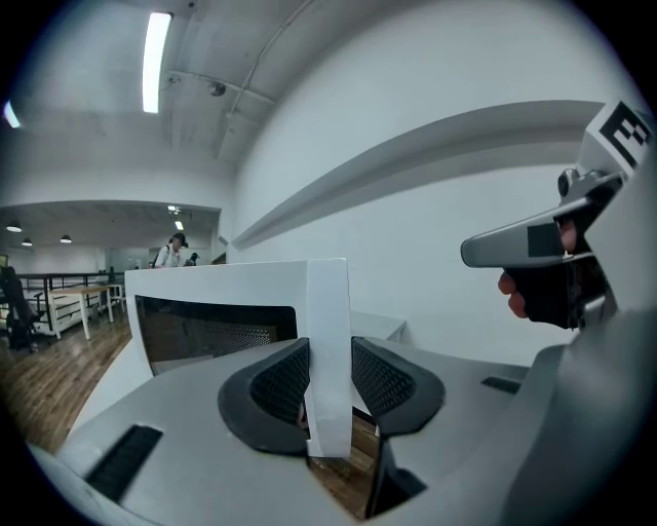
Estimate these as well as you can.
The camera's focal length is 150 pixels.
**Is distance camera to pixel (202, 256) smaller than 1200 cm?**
yep

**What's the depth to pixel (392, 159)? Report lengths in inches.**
23.5 in

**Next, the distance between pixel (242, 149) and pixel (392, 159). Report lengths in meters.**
2.706 m

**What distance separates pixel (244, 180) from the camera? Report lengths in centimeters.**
184.6 cm

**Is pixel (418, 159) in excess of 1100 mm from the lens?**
nope

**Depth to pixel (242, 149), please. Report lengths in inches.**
81.8 in

